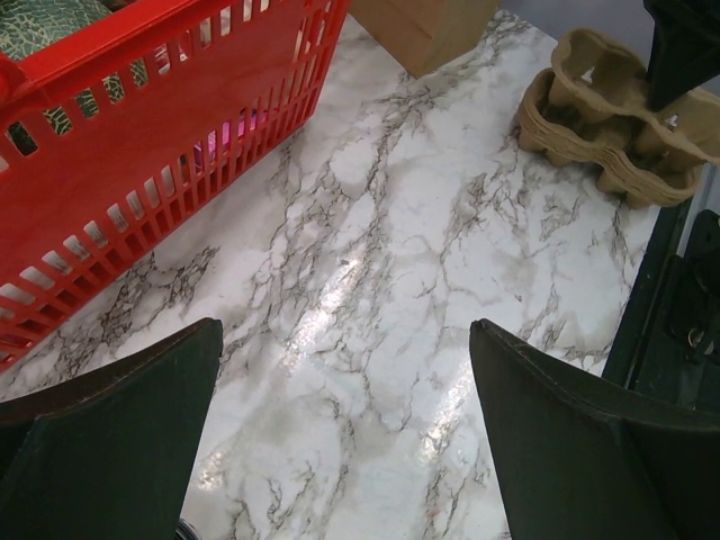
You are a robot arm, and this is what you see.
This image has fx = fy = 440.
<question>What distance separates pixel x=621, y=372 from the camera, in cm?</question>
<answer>44.5</answer>
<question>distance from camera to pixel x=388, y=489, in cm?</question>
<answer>35.7</answer>
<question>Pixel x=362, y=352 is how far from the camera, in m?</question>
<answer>0.398</answer>
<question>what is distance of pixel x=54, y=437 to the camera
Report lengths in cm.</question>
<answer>6.9</answer>
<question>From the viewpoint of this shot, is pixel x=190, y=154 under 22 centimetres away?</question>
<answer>no</answer>
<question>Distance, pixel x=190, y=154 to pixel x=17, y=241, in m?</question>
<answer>0.126</answer>
